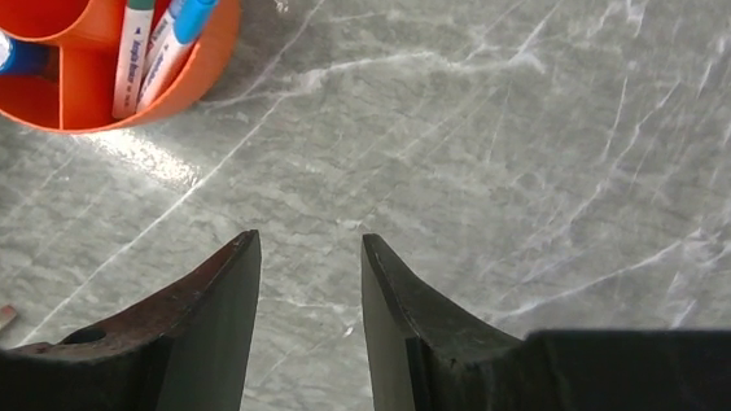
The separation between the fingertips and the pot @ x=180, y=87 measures 14.8 centimetres.
